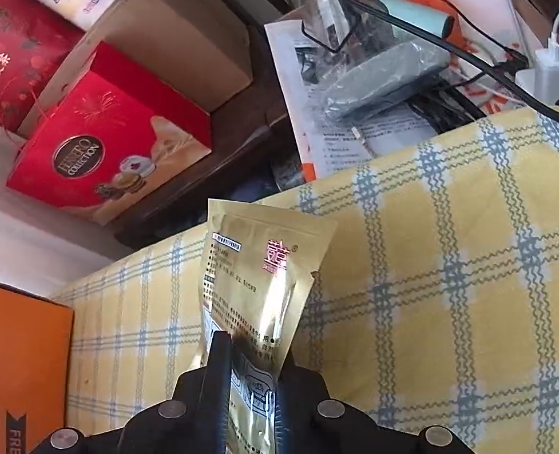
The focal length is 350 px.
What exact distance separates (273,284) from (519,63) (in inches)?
17.22

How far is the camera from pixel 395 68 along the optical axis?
0.32m

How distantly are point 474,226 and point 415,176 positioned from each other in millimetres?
33

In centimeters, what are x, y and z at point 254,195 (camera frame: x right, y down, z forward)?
(-4.4, -5.7, 63.6)

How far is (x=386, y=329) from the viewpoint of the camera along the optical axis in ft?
0.39

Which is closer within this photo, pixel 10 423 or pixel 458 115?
pixel 10 423

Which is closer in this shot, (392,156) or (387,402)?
(387,402)

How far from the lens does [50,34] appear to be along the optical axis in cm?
39.6

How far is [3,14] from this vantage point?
1.082 ft

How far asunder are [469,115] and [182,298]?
34.0 centimetres

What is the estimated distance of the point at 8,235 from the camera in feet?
1.45

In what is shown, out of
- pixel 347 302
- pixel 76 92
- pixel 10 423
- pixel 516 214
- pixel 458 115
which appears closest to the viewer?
pixel 516 214

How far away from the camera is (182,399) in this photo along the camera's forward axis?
0.262ft

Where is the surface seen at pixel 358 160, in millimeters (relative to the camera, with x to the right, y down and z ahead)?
(83, -69, 359)

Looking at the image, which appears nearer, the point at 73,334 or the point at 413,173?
the point at 413,173

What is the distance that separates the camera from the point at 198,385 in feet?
0.29

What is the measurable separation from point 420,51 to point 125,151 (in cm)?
44.3

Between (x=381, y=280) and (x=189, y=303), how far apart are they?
0.350 ft

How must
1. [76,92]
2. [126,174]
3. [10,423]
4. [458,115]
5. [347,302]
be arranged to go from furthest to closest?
[126,174] > [76,92] > [458,115] > [10,423] > [347,302]

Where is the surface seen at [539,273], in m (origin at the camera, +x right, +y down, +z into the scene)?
(0.089, 0.014, 0.095)

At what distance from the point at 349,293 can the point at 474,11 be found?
1.457ft

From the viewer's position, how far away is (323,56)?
403 millimetres

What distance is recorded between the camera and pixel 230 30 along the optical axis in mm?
581
